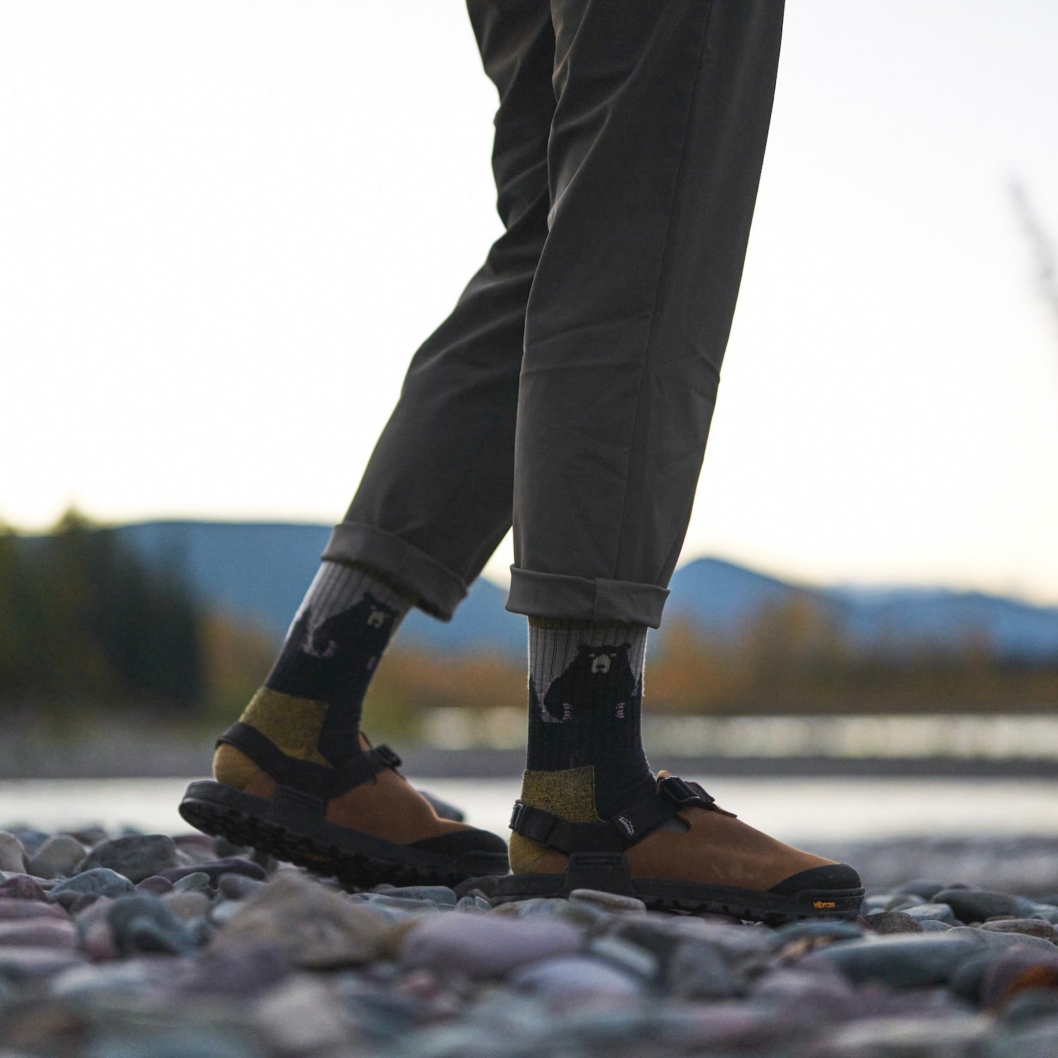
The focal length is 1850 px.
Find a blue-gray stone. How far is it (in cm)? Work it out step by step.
Position in the image: (899, 958)
Edges: (800, 965), (980, 950)
Size in pixels = sqrt((980 - 800)^2 + (965 - 950)^2) = 181 px
Physical size ≈ 12.2 cm
Depth = focal length * physical size / size in pixels = 1850 * 12.2 / 181 = 124.7 cm
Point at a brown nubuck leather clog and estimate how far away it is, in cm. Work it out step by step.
Position in the image: (681, 860)
Edges: (510, 825), (862, 889)
Size in pixels = sqrt((862 - 510)^2 + (889 - 825)^2) = 358 px
Physical size ≈ 29.1 cm
Depth = focal length * physical size / size in pixels = 1850 * 29.1 / 358 = 150.4 cm
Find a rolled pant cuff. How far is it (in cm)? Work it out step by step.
Position in the image: (585, 598)
Edges: (511, 592), (664, 606)
Size in pixels = sqrt((664 - 511)^2 + (606 - 592)^2) = 154 px
Physical size ≈ 12.0 cm
Depth = focal length * physical size / size in pixels = 1850 * 12.0 / 154 = 144.2 cm
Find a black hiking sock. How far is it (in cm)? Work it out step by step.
Position in the image: (586, 717)
Edges: (584, 622), (588, 817)
Size in pixels = sqrt((588 - 584)^2 + (817 - 622)^2) = 195 px
Physical size ≈ 15.8 cm
Depth = focal length * physical size / size in pixels = 1850 * 15.8 / 195 = 149.9 cm
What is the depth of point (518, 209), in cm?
170.7
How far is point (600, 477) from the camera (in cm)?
145.3
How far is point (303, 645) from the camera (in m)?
1.67
